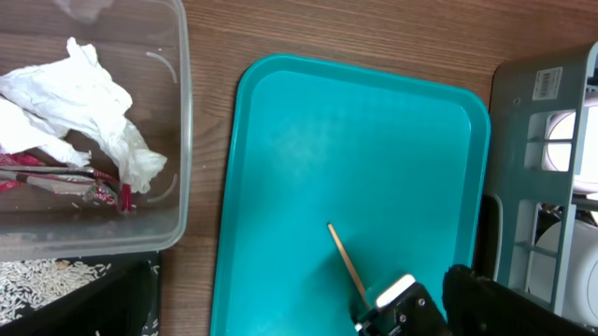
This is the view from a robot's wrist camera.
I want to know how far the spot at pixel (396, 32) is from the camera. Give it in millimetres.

Approximately 351 millimetres

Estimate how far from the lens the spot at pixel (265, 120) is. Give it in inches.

Approximately 12.7 inches

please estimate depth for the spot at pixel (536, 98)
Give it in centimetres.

Approximately 32.8 centimetres

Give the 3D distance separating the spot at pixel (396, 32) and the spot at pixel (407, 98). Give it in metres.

Approximately 0.078 metres

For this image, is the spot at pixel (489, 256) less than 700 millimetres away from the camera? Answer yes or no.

Yes

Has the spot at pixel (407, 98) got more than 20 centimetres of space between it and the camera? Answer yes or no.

Yes

